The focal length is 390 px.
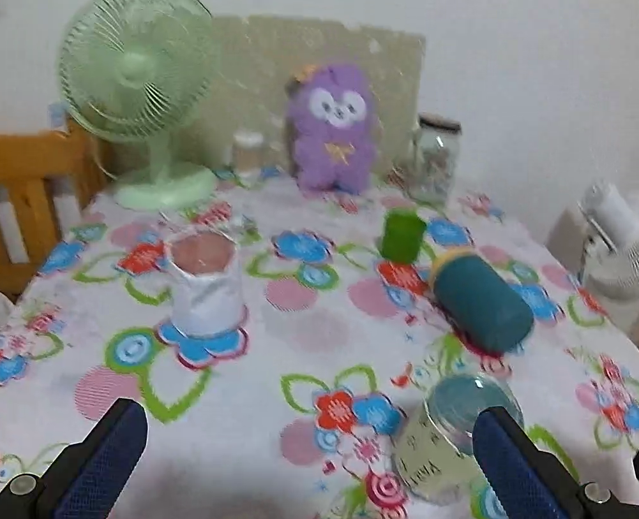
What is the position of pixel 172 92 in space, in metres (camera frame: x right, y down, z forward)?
(-0.182, -0.213, 0.438)

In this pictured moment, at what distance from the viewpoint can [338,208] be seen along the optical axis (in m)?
0.585

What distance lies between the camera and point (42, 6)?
0.460 meters

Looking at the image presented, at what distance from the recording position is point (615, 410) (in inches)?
10.83

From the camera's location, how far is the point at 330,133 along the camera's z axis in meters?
0.598

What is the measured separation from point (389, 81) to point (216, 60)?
33.9 cm

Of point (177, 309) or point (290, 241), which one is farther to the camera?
point (290, 241)

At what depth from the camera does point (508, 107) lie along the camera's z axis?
0.706 m

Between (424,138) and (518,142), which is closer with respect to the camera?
(424,138)

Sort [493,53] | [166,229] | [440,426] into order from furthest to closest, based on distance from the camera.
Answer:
[493,53] → [166,229] → [440,426]

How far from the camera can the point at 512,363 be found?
12.91 inches

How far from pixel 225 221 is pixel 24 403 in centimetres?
34.6

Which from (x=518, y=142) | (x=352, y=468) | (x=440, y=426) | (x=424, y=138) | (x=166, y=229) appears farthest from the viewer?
(x=518, y=142)

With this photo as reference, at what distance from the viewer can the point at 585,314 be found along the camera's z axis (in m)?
0.409

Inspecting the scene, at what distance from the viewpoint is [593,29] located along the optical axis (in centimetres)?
61.8

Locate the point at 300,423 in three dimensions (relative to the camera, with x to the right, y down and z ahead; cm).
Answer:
(-1.3, 11.5, 26.1)

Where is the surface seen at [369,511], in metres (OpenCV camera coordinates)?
(0.032, 0.154, 0.204)

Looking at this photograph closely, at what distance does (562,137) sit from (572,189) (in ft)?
0.489

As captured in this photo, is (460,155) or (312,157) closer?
(312,157)

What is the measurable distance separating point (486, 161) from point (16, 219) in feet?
3.236

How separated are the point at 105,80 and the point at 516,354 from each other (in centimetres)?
54.8

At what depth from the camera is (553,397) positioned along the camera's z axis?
11.49 inches

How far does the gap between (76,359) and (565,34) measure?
1.006m
